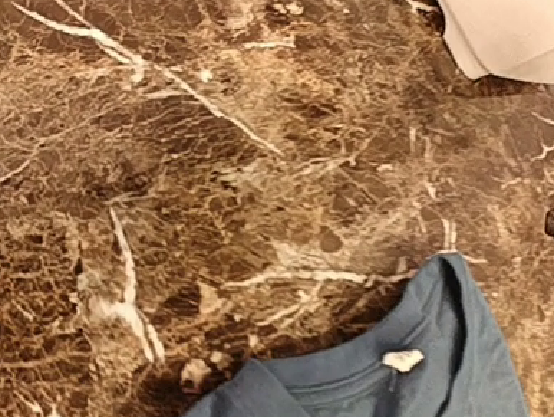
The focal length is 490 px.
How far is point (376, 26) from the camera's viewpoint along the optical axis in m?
0.390

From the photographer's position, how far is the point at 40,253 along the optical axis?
0.190m

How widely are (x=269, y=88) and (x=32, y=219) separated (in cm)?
16.2

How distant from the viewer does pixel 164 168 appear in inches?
9.32

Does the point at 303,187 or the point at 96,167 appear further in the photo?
the point at 303,187

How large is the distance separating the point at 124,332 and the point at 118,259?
32 millimetres

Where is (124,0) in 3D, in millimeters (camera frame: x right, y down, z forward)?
(-87, -119, 257)

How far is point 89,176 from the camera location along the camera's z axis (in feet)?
0.702

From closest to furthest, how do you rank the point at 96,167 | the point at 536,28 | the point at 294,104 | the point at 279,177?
the point at 96,167, the point at 279,177, the point at 294,104, the point at 536,28

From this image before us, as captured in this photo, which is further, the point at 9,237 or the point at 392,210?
the point at 392,210

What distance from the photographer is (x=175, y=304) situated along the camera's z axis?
8.55 inches

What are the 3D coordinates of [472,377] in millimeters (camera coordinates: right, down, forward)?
(124, 105, 281)

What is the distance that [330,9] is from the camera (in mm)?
361

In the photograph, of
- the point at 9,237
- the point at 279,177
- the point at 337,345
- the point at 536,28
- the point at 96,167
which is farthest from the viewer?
the point at 536,28

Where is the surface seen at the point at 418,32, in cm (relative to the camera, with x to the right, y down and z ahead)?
(13.2, -16.4, 42.8)

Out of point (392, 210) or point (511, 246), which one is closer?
point (392, 210)

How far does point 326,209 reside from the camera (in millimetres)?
287

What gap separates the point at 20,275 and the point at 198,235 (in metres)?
0.087

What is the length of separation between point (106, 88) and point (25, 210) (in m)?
0.077

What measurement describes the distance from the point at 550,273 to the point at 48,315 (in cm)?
43.4

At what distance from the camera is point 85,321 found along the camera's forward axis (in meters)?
0.192

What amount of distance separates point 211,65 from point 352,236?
130 millimetres

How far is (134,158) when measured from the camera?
229 millimetres
